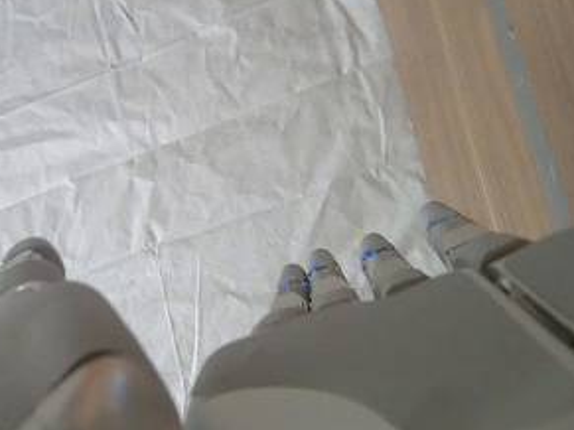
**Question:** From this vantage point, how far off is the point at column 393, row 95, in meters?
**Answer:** Approx. 0.536 m

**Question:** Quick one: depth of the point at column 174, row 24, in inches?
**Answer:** Approx. 21.9 in

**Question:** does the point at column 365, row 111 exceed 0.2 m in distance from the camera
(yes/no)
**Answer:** Yes

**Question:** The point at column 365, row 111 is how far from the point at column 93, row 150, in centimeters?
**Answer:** Approx. 35.6 cm

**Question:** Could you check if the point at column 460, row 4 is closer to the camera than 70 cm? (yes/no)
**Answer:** Yes

